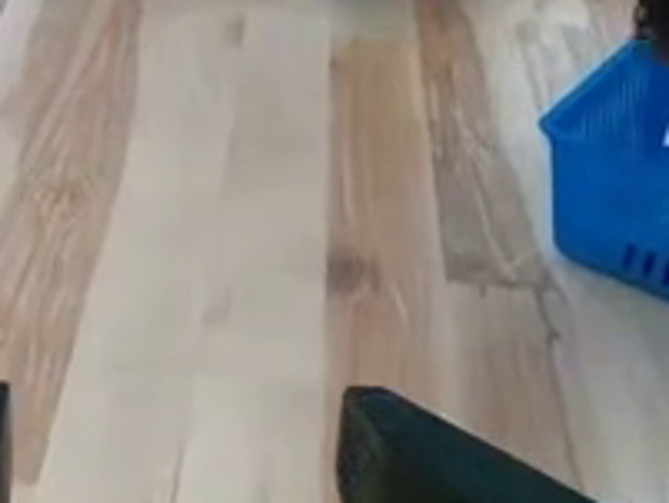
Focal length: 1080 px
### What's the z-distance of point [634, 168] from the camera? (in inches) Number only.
15.5

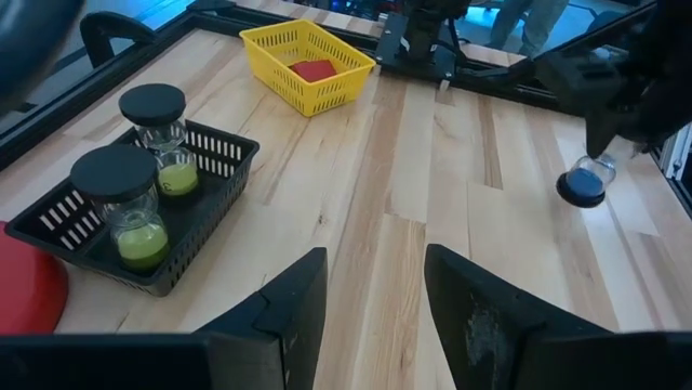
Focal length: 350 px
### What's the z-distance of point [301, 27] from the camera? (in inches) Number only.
20.3

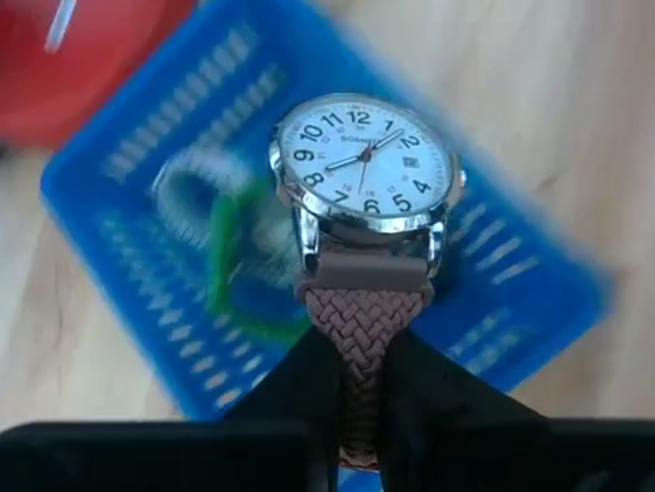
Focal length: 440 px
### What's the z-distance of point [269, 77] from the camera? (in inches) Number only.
7.1

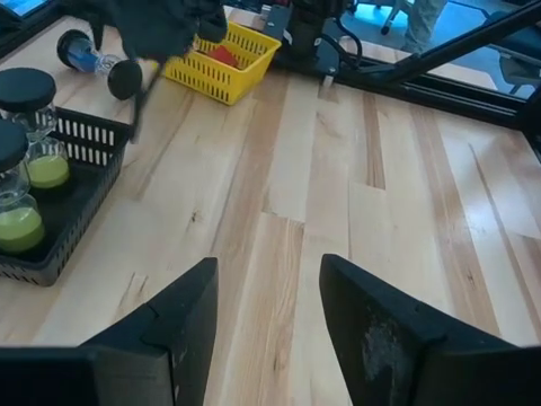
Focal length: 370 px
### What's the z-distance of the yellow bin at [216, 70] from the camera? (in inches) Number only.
16.9

